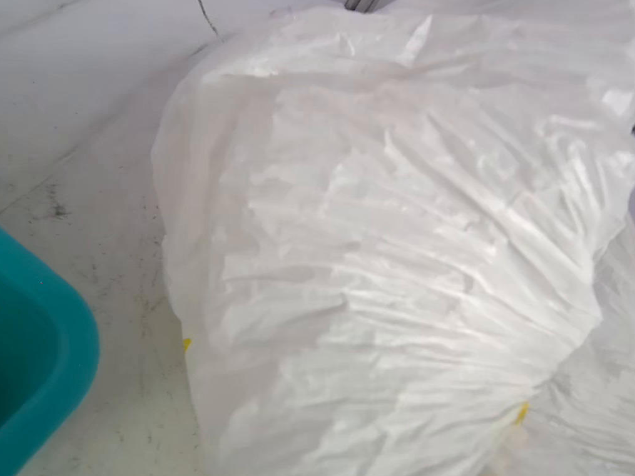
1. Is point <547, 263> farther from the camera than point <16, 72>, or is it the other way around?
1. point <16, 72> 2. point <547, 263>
1.
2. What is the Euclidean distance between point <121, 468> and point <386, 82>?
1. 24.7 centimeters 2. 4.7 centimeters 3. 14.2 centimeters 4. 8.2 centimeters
1.
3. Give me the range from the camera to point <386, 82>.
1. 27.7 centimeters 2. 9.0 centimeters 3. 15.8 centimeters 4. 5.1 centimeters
2.
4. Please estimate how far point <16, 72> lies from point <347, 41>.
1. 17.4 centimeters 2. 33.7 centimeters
2.
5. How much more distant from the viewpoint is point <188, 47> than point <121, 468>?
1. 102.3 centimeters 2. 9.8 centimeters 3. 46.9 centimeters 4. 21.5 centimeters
4.
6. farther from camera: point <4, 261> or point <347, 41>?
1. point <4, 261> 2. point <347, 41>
1.
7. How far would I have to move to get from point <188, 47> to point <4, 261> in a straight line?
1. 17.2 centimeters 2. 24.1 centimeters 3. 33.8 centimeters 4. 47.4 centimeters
3.
